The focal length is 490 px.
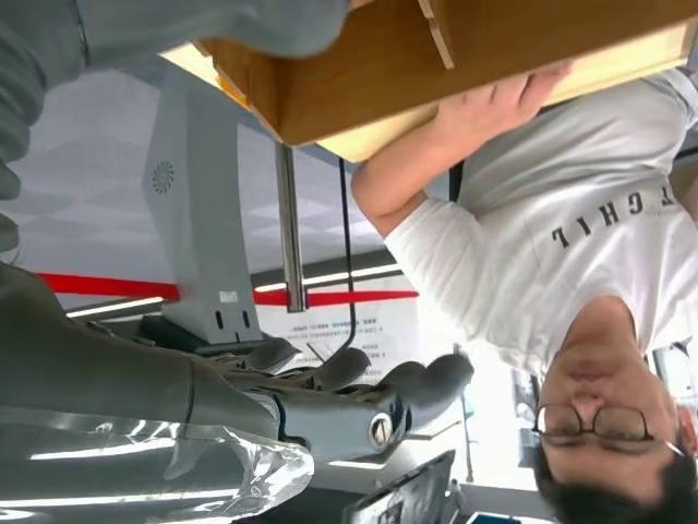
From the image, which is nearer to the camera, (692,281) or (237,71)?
(237,71)

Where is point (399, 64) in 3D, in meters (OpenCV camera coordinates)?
(0.024, -0.092, 0.228)

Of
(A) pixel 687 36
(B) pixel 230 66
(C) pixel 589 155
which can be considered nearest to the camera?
(B) pixel 230 66

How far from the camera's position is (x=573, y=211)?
761 millimetres

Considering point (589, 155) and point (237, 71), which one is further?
point (589, 155)

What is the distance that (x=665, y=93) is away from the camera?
2.461ft

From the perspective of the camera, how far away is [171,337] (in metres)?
1.290

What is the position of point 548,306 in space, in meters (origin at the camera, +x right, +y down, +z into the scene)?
(0.310, 0.069, 0.769)

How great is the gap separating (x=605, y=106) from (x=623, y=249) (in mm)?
219

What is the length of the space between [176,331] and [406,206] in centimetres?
82.5

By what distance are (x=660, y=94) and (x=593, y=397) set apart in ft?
1.544

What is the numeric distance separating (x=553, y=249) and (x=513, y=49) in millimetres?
615

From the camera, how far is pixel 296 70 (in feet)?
0.833

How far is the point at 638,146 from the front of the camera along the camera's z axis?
755mm

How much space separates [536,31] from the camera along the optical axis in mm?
201

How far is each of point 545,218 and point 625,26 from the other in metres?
0.611

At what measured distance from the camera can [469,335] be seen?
2.606ft

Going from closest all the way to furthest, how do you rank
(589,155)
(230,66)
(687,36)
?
(230,66) → (687,36) → (589,155)

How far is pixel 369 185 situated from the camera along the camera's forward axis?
68.6cm

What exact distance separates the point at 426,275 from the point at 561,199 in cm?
23.7

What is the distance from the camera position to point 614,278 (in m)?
0.763

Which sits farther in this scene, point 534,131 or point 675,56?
point 534,131

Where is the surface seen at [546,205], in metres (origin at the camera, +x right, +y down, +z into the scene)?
(0.306, -0.087, 0.761)
